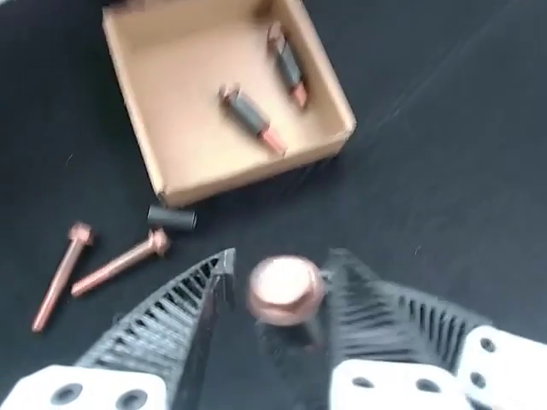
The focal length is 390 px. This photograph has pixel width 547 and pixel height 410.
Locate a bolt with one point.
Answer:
[284, 289]

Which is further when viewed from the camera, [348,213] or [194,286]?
[348,213]

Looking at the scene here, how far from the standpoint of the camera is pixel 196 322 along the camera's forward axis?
0.311 ft

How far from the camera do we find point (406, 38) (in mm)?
347

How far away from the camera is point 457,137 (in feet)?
1.067

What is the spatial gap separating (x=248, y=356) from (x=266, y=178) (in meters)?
0.128

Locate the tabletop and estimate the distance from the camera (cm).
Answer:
(428, 127), 32.5 cm

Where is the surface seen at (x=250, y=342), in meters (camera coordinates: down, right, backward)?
(0.098, -0.011, -0.268)

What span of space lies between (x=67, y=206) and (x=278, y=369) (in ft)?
0.609

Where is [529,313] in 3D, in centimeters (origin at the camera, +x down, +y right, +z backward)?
(8.5, 19.7, -29.1)

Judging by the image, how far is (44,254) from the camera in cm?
26.5

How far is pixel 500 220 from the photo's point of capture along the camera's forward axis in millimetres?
310

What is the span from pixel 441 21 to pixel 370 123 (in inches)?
5.08

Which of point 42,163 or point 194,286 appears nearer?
point 194,286

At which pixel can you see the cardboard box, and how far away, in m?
(170,102), 0.296 m

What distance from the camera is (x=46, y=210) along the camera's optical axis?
0.272m

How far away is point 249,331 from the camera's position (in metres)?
0.270

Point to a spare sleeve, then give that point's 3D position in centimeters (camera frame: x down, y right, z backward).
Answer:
[170, 219], at (1.4, -6.8, -27.5)

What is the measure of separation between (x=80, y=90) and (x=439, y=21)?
12.45 inches

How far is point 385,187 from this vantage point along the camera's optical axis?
0.307 meters
